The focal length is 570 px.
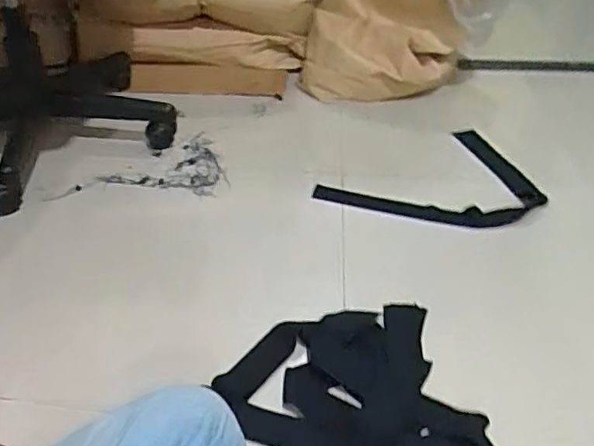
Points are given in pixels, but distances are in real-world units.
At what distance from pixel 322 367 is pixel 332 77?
2.667 feet

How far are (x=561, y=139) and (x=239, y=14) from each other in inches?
32.98

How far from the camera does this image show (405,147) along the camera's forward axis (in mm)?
1224

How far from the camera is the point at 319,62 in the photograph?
4.417 ft

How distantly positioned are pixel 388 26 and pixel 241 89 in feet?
1.159

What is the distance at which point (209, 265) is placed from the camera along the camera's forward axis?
1.036 meters

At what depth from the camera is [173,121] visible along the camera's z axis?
1.200 m

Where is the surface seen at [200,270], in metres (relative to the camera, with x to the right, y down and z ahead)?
(-0.179, 0.088, 1.037)

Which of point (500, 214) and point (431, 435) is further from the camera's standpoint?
point (500, 214)

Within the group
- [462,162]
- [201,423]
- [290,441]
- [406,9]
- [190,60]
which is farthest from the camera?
[190,60]

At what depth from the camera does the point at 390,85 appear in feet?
4.508

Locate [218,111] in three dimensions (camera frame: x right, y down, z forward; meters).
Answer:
(-0.185, -0.253, 1.327)

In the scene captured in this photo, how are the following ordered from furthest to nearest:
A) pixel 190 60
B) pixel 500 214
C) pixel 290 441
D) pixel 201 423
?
pixel 190 60
pixel 500 214
pixel 290 441
pixel 201 423

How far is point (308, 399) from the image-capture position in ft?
2.233

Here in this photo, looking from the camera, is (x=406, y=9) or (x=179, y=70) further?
(x=179, y=70)

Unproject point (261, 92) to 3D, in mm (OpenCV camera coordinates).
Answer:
(-93, -310, 1408)

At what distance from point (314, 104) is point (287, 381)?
0.827m

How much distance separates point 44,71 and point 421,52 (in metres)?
0.903

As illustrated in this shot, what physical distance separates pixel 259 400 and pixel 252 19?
1.119 meters

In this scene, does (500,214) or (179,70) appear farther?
(179,70)

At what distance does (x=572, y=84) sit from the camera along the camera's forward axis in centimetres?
146.6

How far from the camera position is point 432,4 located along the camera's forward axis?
1.342 metres

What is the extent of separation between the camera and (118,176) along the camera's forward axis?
1.092m
